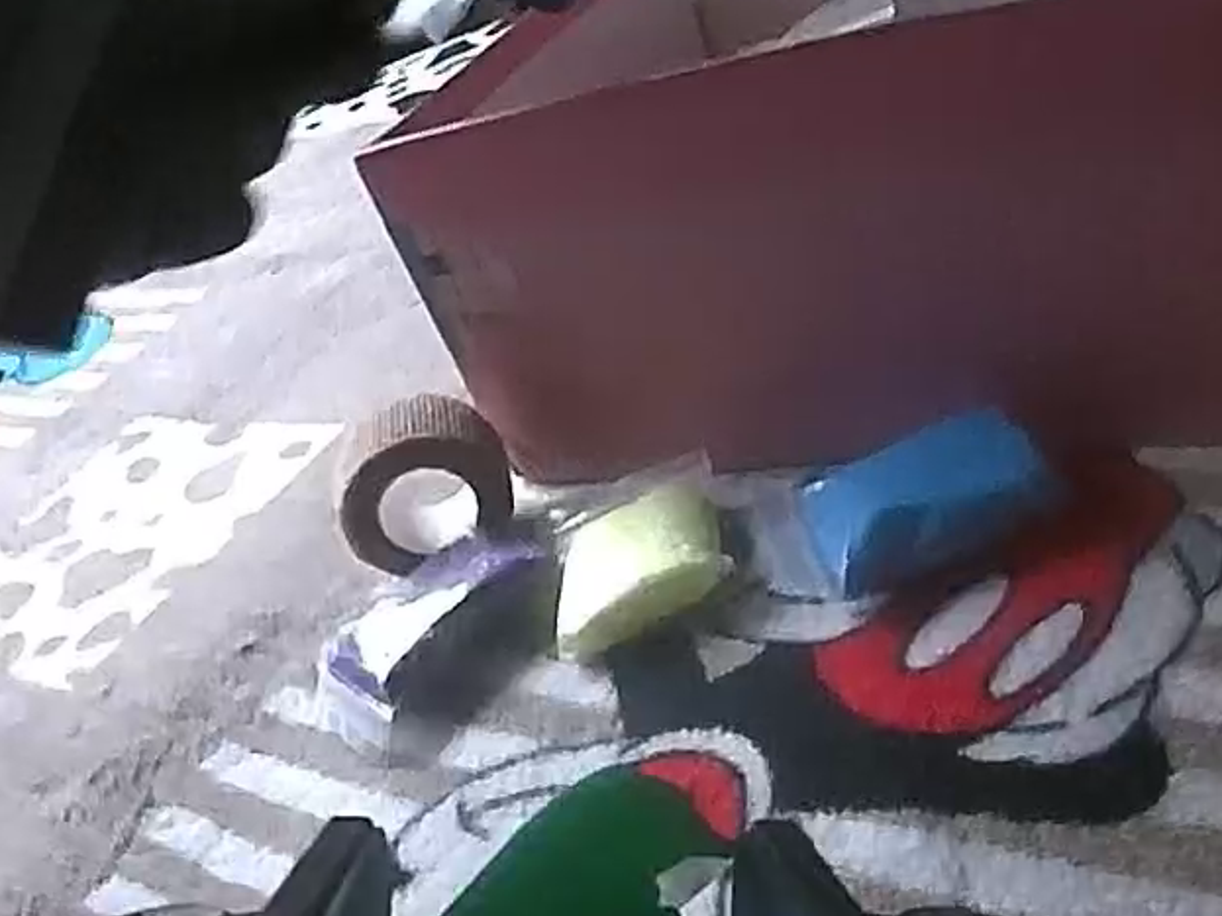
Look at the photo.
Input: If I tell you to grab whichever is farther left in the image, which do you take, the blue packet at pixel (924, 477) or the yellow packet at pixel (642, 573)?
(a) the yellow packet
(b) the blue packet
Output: (a)
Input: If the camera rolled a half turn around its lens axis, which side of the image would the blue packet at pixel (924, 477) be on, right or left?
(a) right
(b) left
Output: (b)
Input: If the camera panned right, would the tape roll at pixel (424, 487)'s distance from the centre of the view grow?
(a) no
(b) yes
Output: (b)
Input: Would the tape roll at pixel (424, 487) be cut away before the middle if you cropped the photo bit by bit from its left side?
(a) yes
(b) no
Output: (a)
